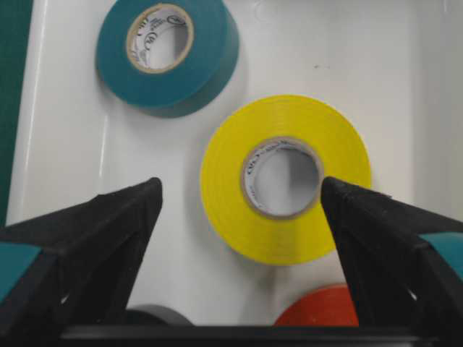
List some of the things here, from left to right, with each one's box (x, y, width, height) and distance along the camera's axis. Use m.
white plastic tray: [8, 0, 455, 325]; 0.207 m
teal tape roll: [96, 0, 143, 116]; 0.232 m
yellow tape roll: [200, 95, 171, 170]; 0.196 m
red tape roll: [275, 284, 84, 43]; 0.183 m

